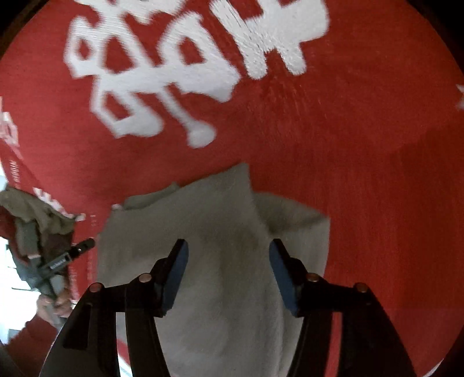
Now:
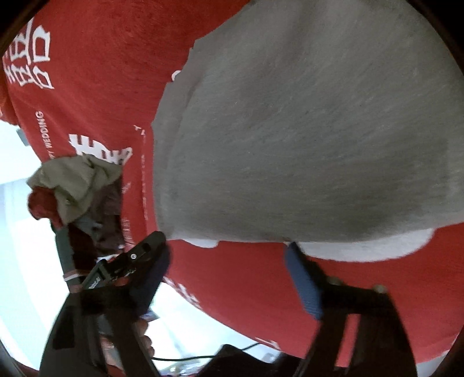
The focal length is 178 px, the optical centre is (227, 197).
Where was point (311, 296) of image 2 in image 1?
on the gripper
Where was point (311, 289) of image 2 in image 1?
on the gripper
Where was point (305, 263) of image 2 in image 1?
on the gripper
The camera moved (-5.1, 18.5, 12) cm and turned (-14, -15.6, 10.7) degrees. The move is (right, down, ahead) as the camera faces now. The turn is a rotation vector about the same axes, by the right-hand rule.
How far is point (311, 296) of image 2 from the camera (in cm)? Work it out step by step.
Match in image 1: it moves with the camera, so can't triangulate
Depth ~ 7.0 cm
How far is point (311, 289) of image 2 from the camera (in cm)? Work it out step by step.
Match in image 1: it moves with the camera, so can't triangulate
Depth ~ 7.0 cm
